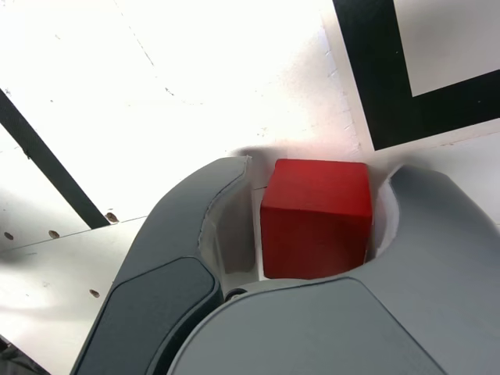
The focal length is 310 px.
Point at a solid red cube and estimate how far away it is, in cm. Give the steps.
Pixel: (317, 219)
Endpoints: (260, 218), (371, 220)
Span in the image = √((371 - 260)² + (220 - 218)²) = 111 px
Real span ≈ 4.0 cm
Distance = focal length · real span / span in the image = 310 · 4.0 / 111 = 11.2 cm
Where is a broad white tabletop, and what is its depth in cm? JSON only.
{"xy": [179, 94], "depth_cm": 13.9}
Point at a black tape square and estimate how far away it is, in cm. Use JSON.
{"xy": [391, 105], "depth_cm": 12.0}
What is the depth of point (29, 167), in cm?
19.3
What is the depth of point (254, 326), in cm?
5.6
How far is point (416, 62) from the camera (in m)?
0.109
